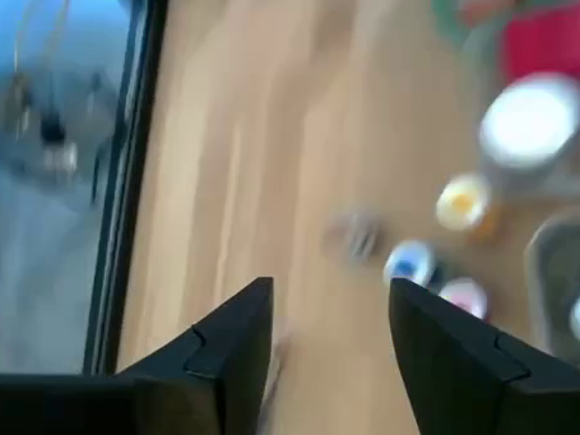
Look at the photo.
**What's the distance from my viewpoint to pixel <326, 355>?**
38.0 cm

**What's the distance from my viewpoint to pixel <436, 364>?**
7.7 cm

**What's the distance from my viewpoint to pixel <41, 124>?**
161.7 cm

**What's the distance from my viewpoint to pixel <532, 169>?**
23.2 cm

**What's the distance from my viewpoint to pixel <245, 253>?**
44.6 cm

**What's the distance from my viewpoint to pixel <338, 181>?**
40.4 cm

